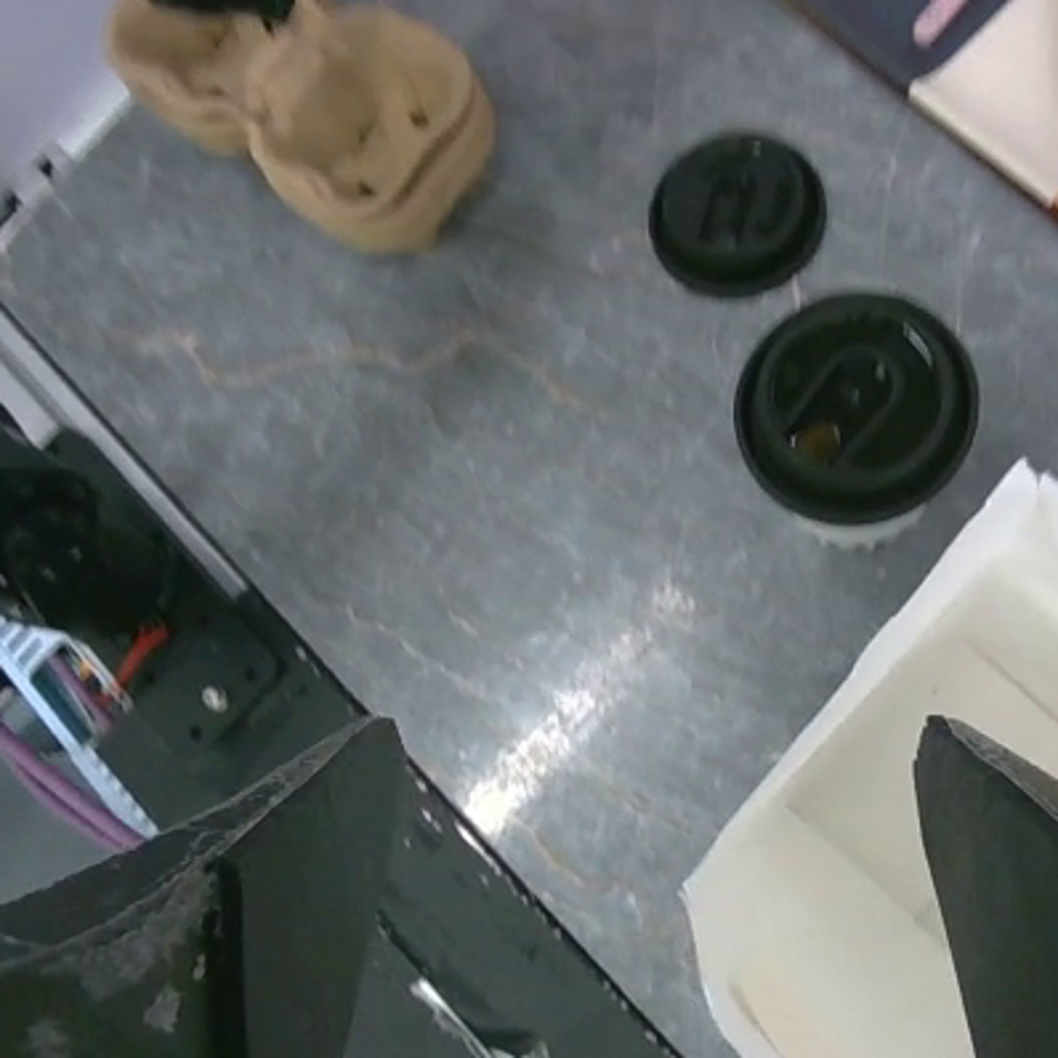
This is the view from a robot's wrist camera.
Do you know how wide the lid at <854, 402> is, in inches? Roughly 3.4 in.
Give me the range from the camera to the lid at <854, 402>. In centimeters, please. Roughly 37.4 cm.
